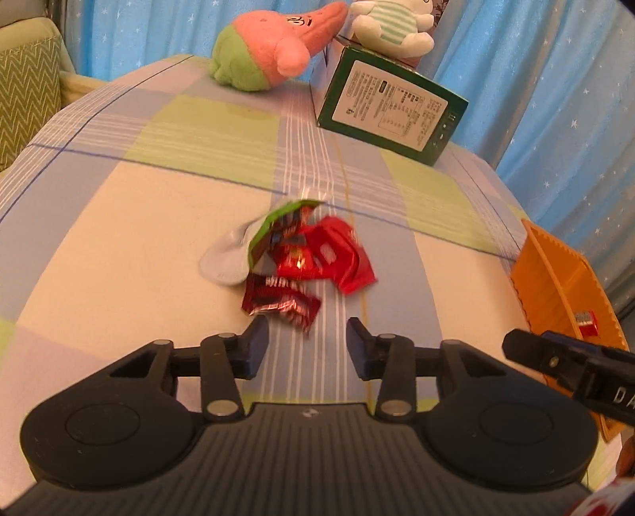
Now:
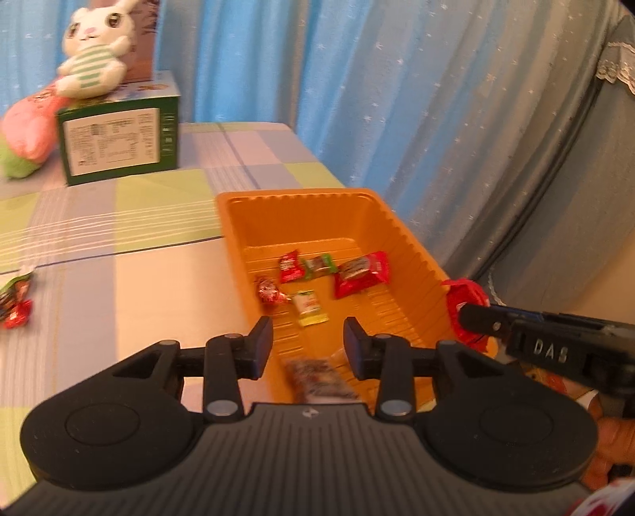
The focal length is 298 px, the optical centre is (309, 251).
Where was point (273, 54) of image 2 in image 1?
[495, 94]
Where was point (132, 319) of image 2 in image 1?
[451, 308]
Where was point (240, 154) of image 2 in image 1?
[473, 178]
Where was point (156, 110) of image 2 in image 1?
[446, 104]
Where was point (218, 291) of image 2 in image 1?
[506, 304]
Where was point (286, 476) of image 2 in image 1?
on the gripper
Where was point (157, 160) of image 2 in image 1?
[421, 149]
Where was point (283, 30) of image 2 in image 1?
[511, 77]
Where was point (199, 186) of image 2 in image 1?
[459, 195]
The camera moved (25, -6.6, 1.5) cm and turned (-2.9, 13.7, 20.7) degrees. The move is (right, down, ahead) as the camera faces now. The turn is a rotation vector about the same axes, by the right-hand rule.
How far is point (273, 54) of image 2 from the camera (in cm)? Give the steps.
Same point in image 1: (495, 94)
Lens distortion: too large to triangulate
Depth by eye ≈ 61.8 cm
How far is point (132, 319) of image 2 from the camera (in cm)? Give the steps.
Same point in image 1: (451, 308)
Lens distortion: too large to triangulate
Depth by eye ≈ 25.2 cm
